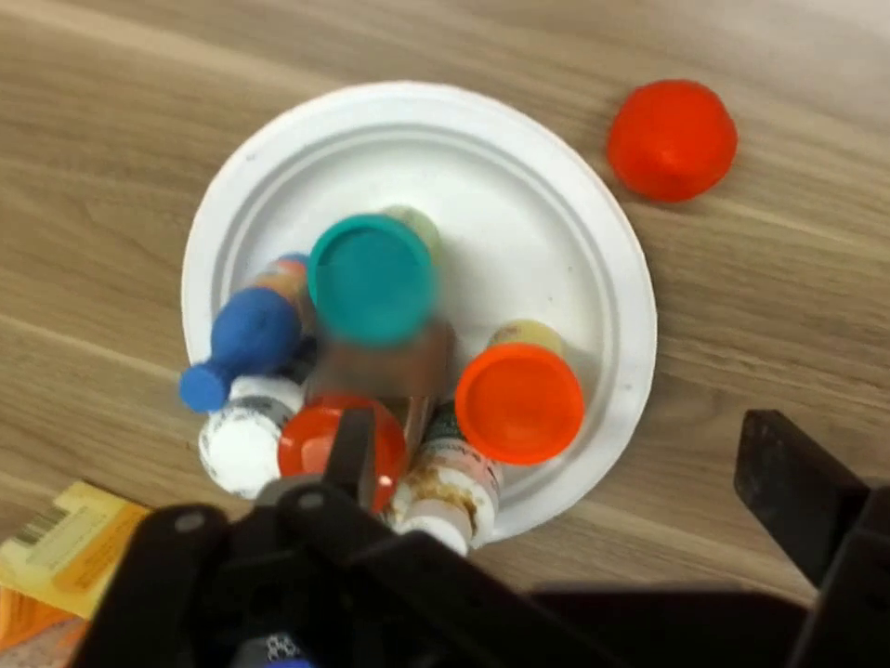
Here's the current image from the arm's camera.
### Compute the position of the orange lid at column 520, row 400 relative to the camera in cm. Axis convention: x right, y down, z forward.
(3.5, 2.5, 26.8)

